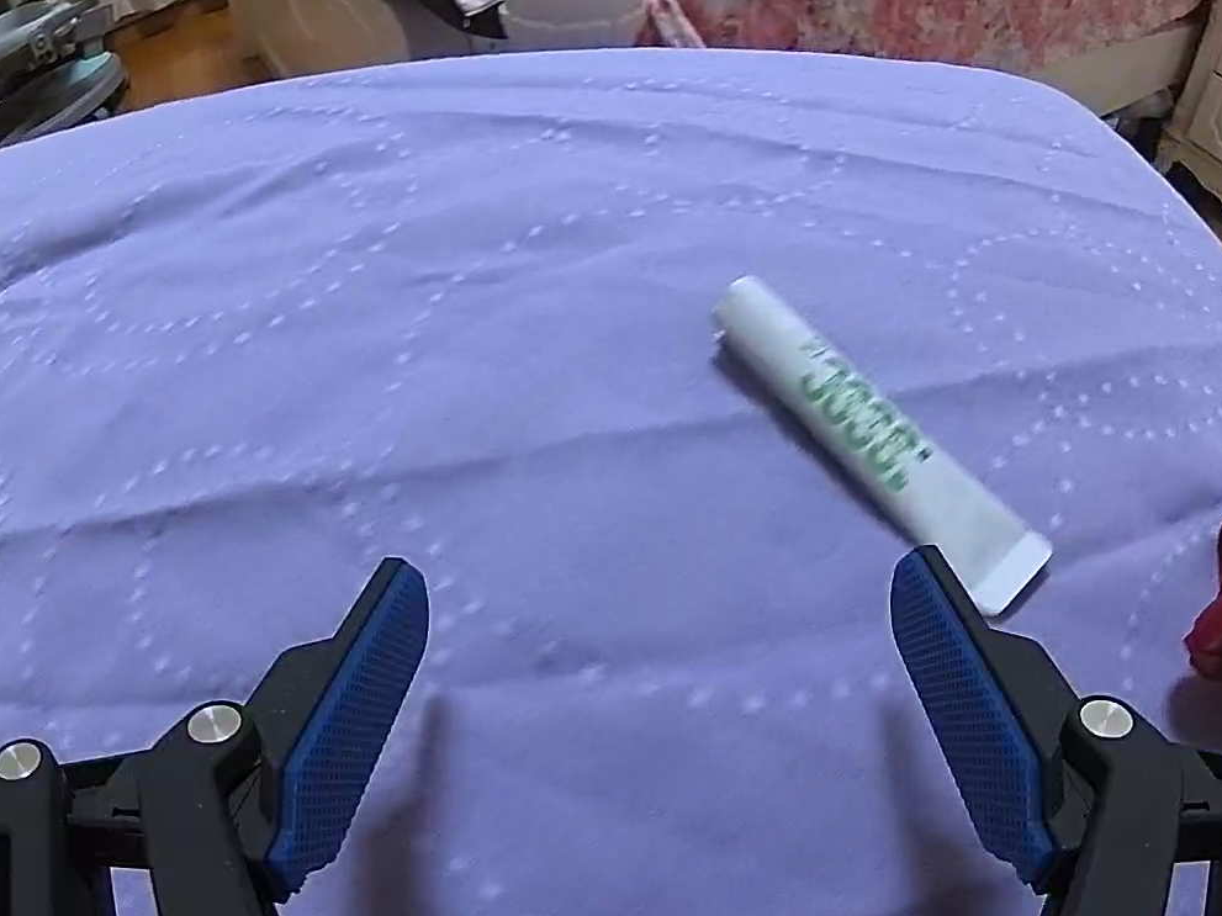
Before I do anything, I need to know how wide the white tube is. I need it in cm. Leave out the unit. 1.7
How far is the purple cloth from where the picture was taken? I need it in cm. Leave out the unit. 15.5
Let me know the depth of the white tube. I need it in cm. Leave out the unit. 14.6
